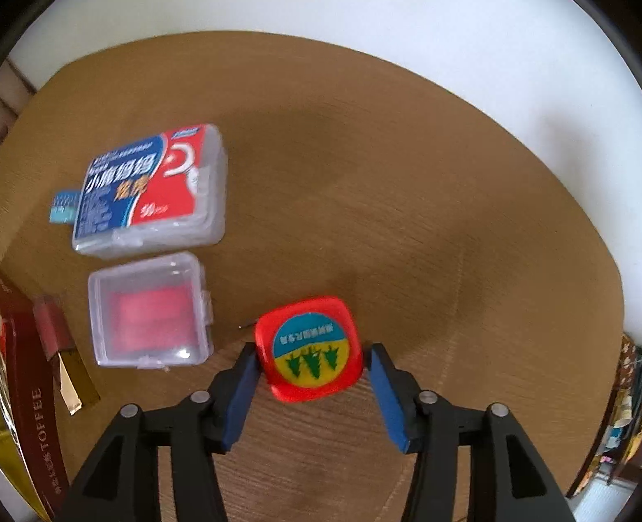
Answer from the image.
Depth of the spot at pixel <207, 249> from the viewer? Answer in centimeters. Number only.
14.7
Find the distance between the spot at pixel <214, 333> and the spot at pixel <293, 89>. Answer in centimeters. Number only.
19.7
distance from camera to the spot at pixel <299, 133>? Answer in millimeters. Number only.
169
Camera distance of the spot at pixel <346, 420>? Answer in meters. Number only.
0.136
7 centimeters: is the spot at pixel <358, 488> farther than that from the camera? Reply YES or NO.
YES
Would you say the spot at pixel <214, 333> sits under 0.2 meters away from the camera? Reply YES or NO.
YES
